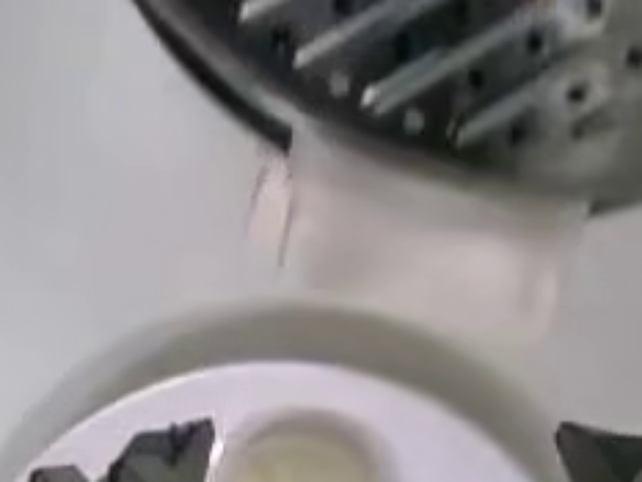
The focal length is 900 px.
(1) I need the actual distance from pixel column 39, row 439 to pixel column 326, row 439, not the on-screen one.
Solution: approx. 5.4 in
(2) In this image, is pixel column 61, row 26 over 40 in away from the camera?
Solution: nope
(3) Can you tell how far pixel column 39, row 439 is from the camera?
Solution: approx. 17.1 in
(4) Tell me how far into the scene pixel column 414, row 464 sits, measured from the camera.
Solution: approx. 16.9 in
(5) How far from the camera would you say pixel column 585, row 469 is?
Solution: approx. 7.9 in
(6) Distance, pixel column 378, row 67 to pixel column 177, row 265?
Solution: approx. 7.0 in
